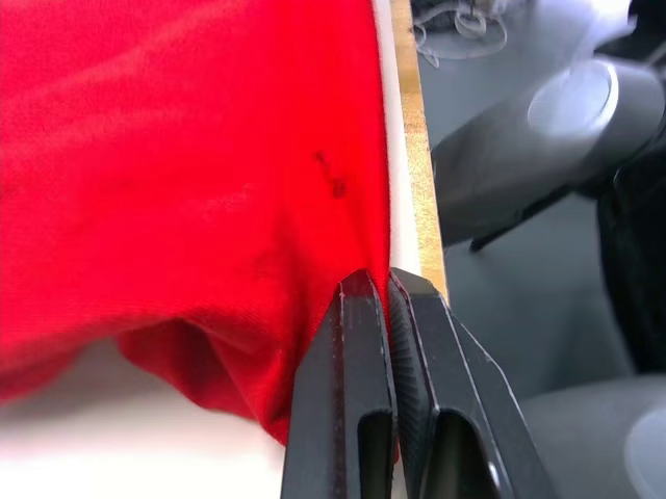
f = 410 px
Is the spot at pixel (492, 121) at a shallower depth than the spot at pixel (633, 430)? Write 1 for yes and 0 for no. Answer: 0
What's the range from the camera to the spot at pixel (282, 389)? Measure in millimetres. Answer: about 82 mm
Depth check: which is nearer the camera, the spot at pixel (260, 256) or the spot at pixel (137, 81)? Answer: the spot at pixel (260, 256)
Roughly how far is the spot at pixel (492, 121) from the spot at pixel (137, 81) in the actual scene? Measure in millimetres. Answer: about 291 mm
